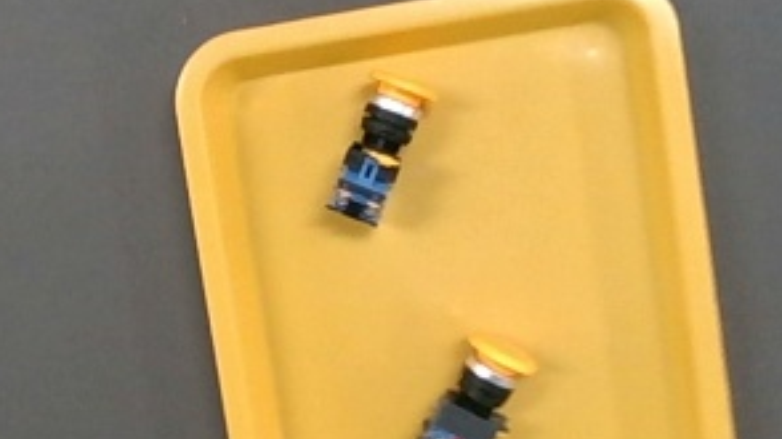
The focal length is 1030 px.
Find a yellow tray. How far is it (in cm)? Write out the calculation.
Pixel: (541, 227)
Endpoints: (213, 345), (710, 274)
Size in pixels = √((710 − 213)² + (345 − 274)²) = 502 px
Real size ≈ 26.5 cm
Depth = focal length × real size ÷ size in pixels = 1030 × 26.5 ÷ 502 = 54.4 cm
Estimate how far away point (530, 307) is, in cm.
56.8
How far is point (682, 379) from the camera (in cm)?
55.4
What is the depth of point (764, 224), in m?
0.549
